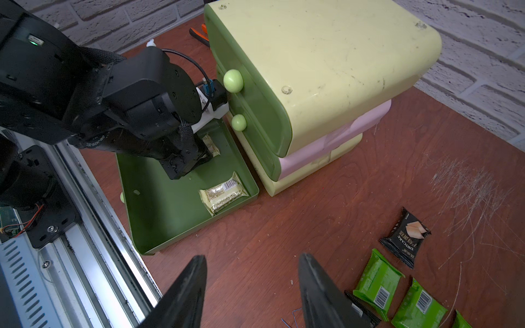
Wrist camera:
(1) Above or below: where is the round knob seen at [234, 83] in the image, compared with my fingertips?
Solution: In the image, the round knob seen at [234, 83] is above the fingertips.
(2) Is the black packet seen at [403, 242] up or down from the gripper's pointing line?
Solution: The gripper should go down.
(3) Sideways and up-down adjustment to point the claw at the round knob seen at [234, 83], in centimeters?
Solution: 2.5 cm to the left and 6.9 cm up.
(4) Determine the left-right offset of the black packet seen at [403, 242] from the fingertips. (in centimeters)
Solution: I'd say 25.0 cm to the right.
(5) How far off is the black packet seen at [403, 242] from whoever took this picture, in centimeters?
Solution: Around 31.1 cm.
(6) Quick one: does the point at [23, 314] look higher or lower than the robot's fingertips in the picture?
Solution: In the picture, the point at [23, 314] appears lower than the robot's fingertips.
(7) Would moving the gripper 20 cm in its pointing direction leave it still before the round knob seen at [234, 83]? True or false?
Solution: False.
